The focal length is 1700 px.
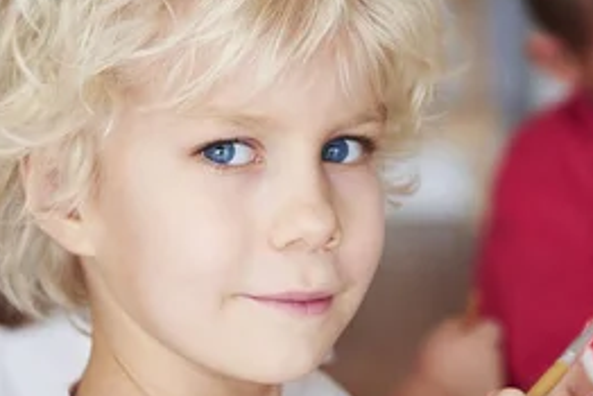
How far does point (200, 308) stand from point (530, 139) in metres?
1.18

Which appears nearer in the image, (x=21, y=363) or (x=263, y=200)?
(x=263, y=200)

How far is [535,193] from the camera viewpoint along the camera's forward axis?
6.76 ft

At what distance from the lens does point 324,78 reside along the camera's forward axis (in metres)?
0.99

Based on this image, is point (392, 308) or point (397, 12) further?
point (392, 308)

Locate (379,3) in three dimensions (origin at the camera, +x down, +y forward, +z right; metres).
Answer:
(-0.12, 1.04, 0.05)

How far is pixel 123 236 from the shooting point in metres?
1.00

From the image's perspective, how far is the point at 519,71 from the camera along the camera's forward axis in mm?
5739

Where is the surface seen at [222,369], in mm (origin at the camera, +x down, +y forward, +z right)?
(102, 1004, -43)

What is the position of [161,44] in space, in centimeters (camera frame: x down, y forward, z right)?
(-9, 97, -8)

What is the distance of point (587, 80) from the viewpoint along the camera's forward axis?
2032 millimetres

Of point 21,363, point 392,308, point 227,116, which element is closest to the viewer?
point 227,116

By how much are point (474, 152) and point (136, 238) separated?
4.46 m

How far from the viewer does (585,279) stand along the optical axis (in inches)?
78.9

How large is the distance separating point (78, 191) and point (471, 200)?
4547 mm

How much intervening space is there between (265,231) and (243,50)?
0.10m

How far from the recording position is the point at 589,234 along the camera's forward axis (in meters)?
2.03

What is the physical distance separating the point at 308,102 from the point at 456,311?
3.65 metres

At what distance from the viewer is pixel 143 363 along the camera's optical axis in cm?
106

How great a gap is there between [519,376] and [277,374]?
1063mm

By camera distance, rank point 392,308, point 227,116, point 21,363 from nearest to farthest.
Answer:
point 227,116
point 21,363
point 392,308

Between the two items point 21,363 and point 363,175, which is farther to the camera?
point 21,363

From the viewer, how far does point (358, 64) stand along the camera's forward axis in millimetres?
1012
